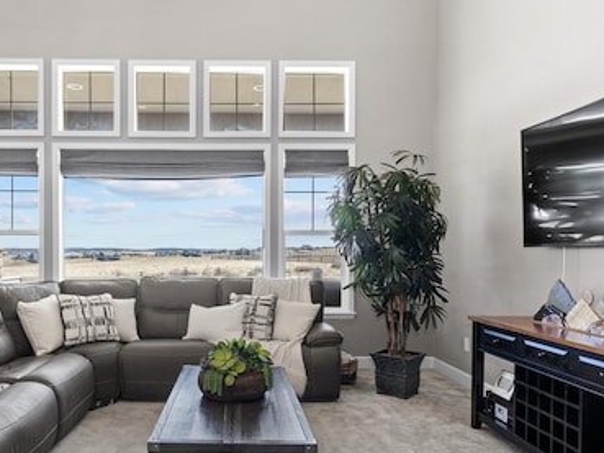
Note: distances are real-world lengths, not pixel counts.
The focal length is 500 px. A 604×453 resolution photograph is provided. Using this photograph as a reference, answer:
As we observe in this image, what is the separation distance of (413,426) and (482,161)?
92.3 inches

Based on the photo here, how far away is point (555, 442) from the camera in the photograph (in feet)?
9.20

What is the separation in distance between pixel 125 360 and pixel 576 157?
3344mm

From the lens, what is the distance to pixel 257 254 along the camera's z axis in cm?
534

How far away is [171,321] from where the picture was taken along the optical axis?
4368 millimetres

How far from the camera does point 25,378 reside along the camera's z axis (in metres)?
2.81

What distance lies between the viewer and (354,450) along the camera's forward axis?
3026mm

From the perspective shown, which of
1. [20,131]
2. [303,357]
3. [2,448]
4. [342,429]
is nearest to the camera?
[2,448]

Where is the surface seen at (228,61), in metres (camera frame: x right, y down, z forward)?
(-0.78, -1.68, 5.20)

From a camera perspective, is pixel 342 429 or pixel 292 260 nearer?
pixel 342 429

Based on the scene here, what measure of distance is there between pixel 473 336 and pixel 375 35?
3.32 meters

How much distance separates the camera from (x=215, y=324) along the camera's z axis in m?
4.23

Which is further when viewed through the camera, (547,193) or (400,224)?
(400,224)

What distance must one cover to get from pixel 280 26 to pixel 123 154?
207 centimetres

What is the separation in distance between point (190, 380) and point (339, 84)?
367 cm

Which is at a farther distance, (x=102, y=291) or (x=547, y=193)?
(x=102, y=291)

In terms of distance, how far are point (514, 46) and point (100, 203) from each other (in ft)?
13.1

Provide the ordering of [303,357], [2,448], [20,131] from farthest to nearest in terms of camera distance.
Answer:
[20,131] → [303,357] → [2,448]

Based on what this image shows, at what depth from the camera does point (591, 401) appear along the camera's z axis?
263 cm

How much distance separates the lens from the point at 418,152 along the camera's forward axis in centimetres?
549

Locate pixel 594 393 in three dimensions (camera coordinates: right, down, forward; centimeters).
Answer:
(133, 78, 251)

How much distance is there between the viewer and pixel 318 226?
5.41 metres

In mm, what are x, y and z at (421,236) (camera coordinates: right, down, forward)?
(959, 92, 4379)
